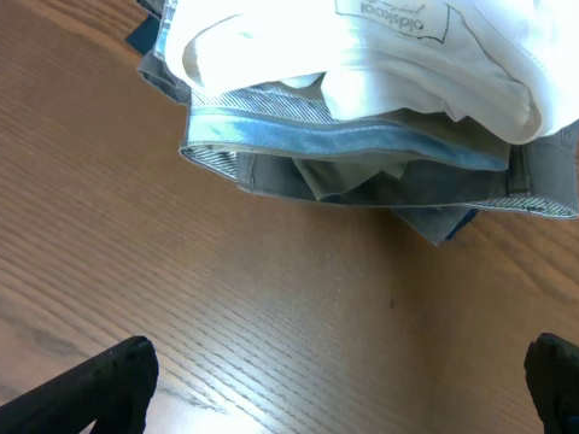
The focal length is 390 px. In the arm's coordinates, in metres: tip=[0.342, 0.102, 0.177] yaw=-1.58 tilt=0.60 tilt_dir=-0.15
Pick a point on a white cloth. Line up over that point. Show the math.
White cloth: pixel (458, 68)
Where the gripper would land: (315, 299)
Gap right in the picture ≈ 0.062 m
Gap up in the picture ≈ 0.117 m
Picture right, in the arm's axes = (cos(yaw), sin(yaw)) = (cos(-1.58), sin(-1.58)) = (-0.009, -1.000)
Picture up, in the arm's axes = (-sin(yaw), cos(yaw)) = (1.000, -0.009)
Move = gap right * picture right + gap up * picture up = 0.062 * (-0.009, -1.000) + 0.117 * (1.000, -0.009) = (0.116, -0.063) m
New position = tip + move = (0.342, 0.102) + (0.116, -0.063) = (0.458, 0.039) m
Distance to move = sqrt(0.116^2 + (-0.063)^2) = 0.132 m
Lined up to begin with (within 0.02 m)? 0.132 >= 0.02, so no
